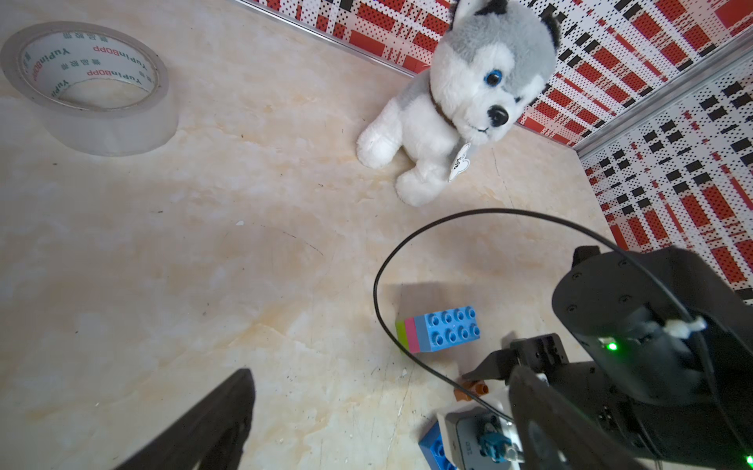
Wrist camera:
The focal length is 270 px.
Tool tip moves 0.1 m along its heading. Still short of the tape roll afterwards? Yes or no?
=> yes
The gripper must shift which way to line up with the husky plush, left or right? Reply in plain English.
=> Right, judging by the image.
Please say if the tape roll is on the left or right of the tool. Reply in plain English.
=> I'd say left.
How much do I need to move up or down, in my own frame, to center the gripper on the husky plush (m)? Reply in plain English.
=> Jog 0.074 m up.
